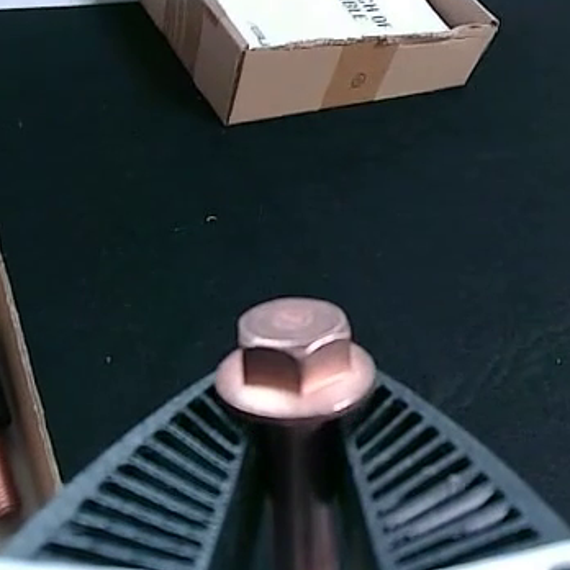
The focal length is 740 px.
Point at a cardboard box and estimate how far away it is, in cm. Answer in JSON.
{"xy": [249, 84], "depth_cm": 39.0}
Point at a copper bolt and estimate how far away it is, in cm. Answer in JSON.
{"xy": [297, 370], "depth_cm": 10.0}
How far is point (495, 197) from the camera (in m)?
0.442
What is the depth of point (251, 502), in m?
0.099
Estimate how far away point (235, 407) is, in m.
0.104
